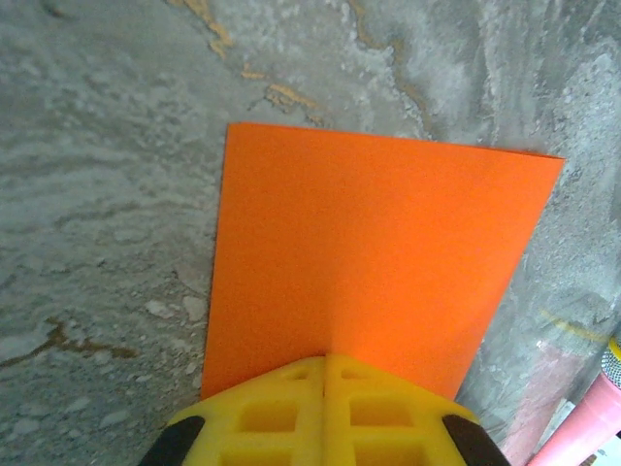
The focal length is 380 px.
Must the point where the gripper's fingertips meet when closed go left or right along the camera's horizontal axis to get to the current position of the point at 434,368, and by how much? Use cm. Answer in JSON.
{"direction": "right", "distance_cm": 3.8}

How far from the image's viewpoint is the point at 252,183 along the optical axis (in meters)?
0.059

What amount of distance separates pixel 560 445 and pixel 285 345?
352mm

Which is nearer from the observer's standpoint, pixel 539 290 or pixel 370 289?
pixel 370 289

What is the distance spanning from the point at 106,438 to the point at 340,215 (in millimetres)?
57

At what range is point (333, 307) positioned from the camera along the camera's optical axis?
0.270ft

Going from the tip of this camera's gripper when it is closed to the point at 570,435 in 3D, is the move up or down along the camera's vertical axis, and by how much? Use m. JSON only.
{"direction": "down", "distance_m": 0.130}

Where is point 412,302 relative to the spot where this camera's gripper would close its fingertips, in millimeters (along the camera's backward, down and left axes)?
(-6, -17, -24)

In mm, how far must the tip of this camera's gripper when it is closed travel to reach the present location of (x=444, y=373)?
60

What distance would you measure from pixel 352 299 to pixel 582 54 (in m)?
0.084

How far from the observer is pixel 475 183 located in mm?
91

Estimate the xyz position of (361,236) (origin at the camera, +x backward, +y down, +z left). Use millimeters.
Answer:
(-77, 1, -9)

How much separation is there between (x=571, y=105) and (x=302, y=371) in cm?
10.0

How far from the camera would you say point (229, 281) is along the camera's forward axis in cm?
6.5

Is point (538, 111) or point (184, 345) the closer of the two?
point (184, 345)

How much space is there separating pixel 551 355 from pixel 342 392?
0.197 metres

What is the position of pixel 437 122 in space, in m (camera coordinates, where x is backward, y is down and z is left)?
(-0.076, -0.022, -0.025)

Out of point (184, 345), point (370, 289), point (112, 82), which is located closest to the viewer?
point (112, 82)

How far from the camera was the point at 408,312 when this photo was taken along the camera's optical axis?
100mm

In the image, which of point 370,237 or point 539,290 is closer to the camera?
point 370,237

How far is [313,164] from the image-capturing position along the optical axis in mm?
64

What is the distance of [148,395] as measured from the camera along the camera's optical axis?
6.7 centimetres

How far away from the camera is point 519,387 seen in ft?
0.677

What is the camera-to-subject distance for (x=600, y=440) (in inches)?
11.61

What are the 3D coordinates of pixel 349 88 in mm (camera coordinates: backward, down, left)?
(-62, -23, -6)

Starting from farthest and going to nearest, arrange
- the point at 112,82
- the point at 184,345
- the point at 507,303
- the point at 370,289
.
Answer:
the point at 507,303 → the point at 370,289 → the point at 184,345 → the point at 112,82
